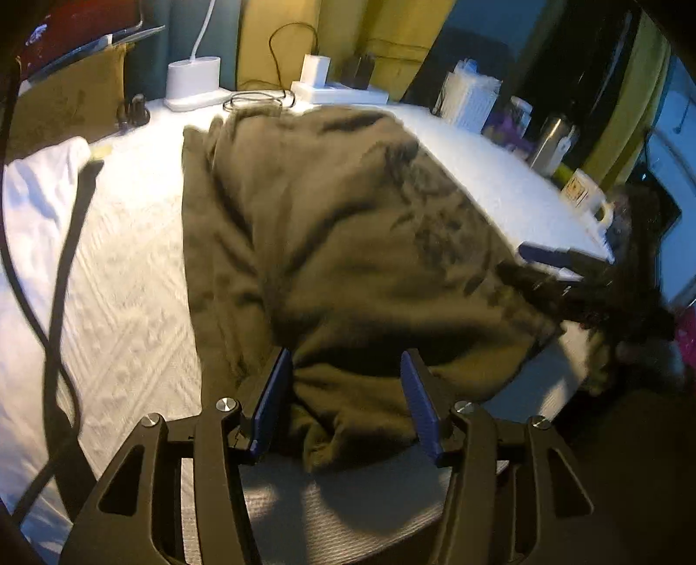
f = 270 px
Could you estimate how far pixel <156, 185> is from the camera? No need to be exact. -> 175 millimetres
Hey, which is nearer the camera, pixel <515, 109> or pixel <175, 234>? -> pixel <175, 234>
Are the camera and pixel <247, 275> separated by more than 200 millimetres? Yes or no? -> no
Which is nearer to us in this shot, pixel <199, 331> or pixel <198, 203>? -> pixel <199, 331>
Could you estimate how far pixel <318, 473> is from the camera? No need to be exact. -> 99 millimetres
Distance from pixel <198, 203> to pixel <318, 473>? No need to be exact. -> 186 millimetres
